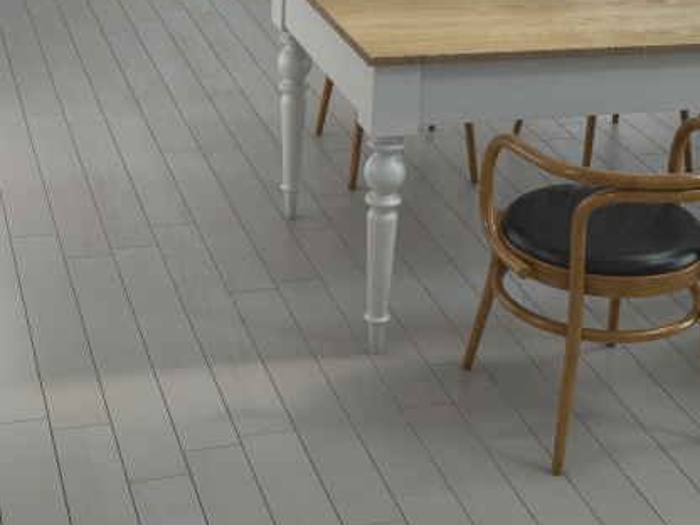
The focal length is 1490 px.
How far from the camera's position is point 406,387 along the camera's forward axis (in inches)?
141

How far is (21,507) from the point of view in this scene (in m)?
3.11

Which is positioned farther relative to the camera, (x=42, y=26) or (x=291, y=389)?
(x=42, y=26)

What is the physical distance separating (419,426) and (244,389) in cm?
43

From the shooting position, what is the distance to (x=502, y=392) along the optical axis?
141 inches

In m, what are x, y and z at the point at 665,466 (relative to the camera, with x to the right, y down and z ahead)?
(0.70, 0.46, 3.31)

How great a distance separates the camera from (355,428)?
3.42 meters

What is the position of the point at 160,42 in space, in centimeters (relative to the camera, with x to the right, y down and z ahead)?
(-76, -88, 602)

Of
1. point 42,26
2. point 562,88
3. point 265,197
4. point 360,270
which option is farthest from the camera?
point 42,26

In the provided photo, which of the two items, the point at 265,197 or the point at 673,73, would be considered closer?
the point at 673,73

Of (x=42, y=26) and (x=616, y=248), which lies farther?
(x=42, y=26)

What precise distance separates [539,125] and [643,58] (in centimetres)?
176

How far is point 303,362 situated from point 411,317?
379 mm

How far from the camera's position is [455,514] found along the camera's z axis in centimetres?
312

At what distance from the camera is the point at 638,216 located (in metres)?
3.34

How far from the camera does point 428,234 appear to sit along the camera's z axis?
14.5ft

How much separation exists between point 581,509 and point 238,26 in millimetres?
3613

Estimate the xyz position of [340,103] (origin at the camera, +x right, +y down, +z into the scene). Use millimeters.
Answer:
(-33, -582, 5449)

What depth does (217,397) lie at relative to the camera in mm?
3522

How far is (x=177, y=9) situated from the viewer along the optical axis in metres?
6.48

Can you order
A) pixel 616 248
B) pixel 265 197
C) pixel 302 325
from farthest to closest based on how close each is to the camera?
1. pixel 265 197
2. pixel 302 325
3. pixel 616 248

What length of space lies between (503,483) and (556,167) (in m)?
0.71

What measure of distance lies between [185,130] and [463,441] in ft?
6.92
